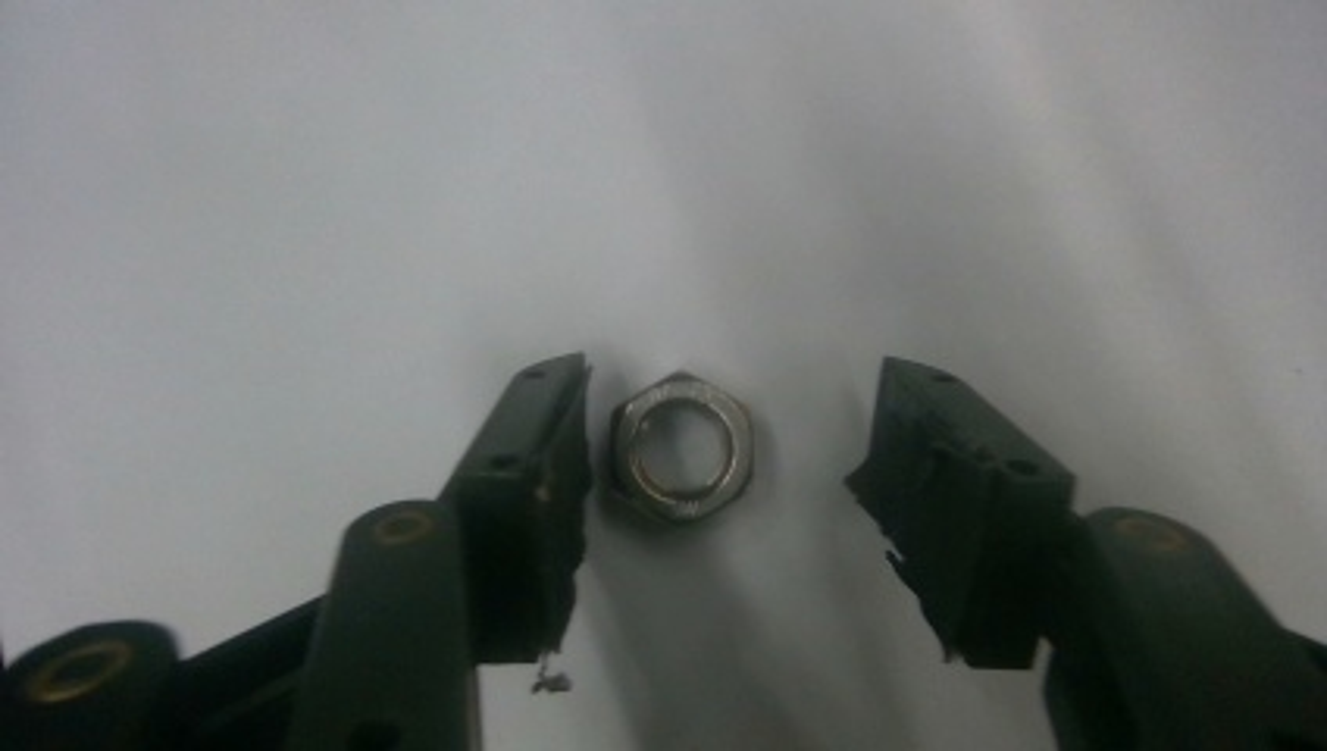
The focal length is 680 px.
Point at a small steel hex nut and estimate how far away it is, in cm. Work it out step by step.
Pixel: (680, 505)
Edge pixels: (682, 373), (682, 521)
Span in pixels = 521 - 373 = 148 px
Actual span ~ 2.4 cm
Depth = focal length * actual span / span in pixels = 680 * 2.4 / 148 = 11.0 cm
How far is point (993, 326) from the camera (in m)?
0.113
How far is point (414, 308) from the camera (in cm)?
11.7
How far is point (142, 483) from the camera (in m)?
0.115
